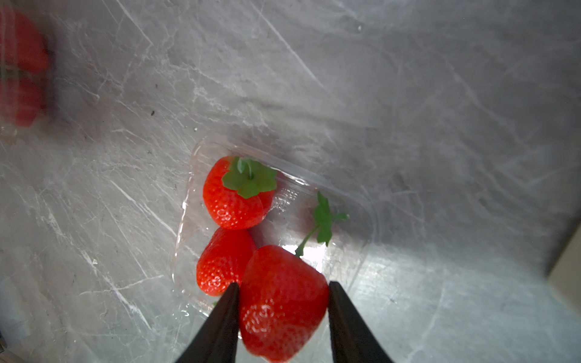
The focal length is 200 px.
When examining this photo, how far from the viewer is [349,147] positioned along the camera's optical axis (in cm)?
11.5

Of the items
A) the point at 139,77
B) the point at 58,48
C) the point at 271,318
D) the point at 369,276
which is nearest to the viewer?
the point at 271,318

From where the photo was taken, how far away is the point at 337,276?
12.9 centimetres

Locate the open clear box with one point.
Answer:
(296, 191)

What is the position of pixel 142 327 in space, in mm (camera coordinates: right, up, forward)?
(-140, -139, 201)

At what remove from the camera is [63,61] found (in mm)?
177

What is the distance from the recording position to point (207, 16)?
0.423ft

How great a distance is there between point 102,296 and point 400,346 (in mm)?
279

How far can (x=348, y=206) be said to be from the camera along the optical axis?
12.0 centimetres

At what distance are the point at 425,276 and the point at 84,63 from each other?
11.33 inches

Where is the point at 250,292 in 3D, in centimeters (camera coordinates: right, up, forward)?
(-1.4, -4.3, 8.1)

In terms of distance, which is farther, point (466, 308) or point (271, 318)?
point (466, 308)

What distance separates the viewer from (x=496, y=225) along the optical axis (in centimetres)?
9.9

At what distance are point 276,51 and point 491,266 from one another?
15.7 centimetres

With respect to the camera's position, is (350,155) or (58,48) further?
(58,48)

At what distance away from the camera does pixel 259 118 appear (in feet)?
0.42

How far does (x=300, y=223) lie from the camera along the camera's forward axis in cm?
13.1

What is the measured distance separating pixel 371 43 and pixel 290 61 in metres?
0.04
